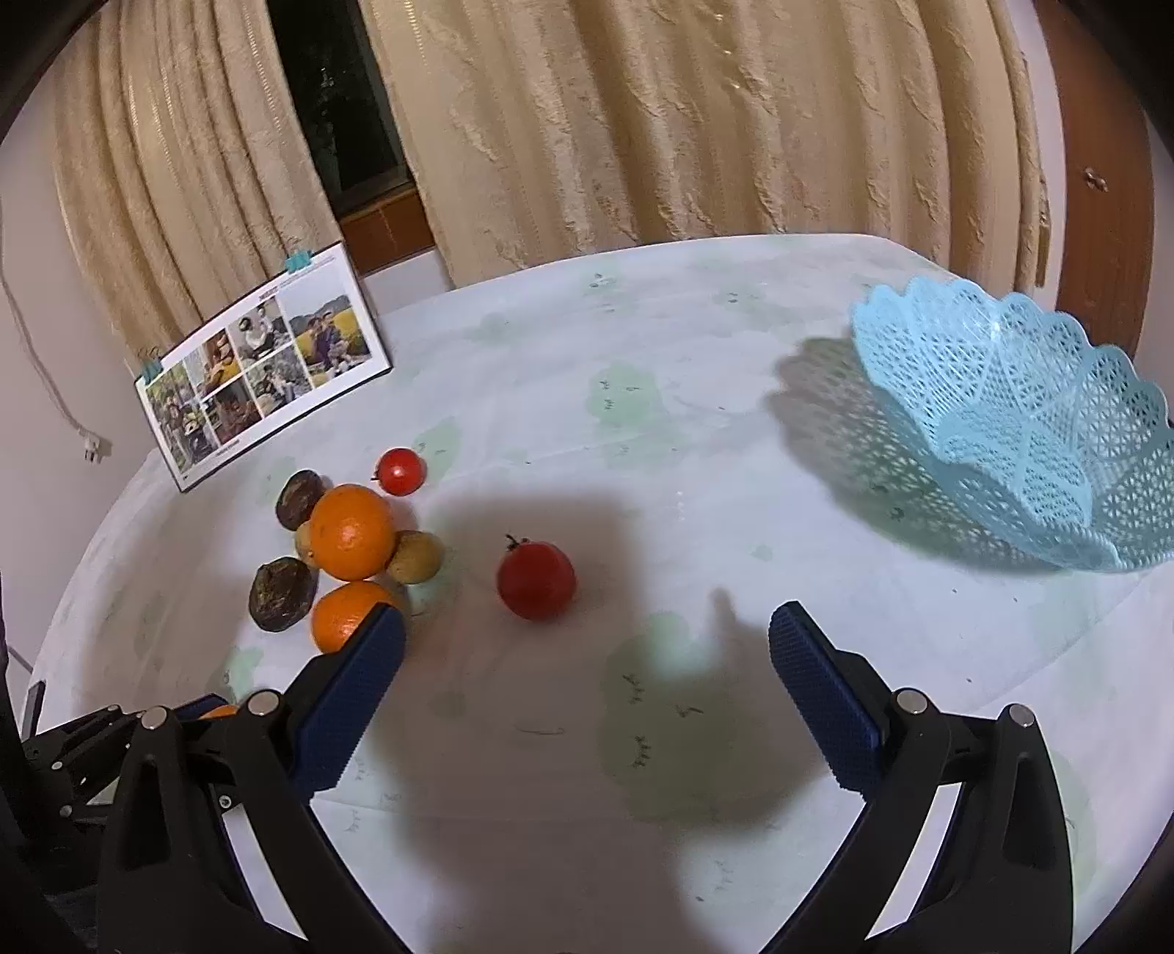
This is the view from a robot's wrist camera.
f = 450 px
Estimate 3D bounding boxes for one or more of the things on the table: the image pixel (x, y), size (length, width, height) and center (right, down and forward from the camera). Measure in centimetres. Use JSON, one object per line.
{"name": "red cherry tomato", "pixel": [537, 581], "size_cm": [2.5, 2.4, 2.3], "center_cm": [-1.7, 4.0, 15.9]}

